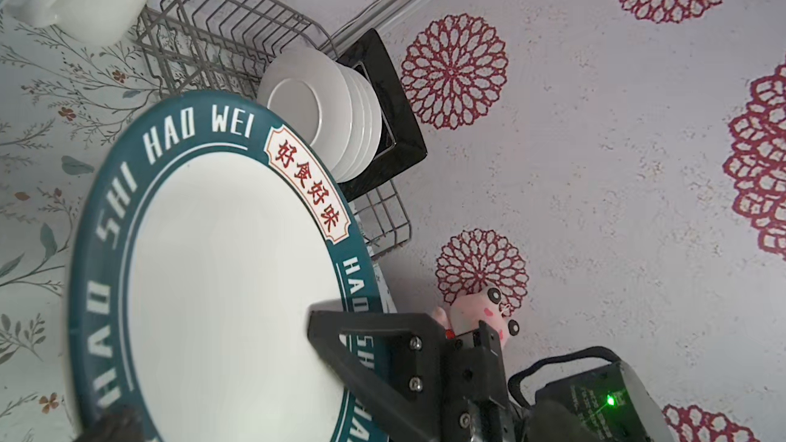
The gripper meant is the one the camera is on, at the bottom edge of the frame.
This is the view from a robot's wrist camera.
1. Give the horizontal offset in the image from the fingertips to the round white plate at pixel (x=227, y=305).
left 48mm
2. How deep is the round white plate at pixel (x=227, y=305) relative to the fingertips, in the gripper's pointing direction?
around 64mm
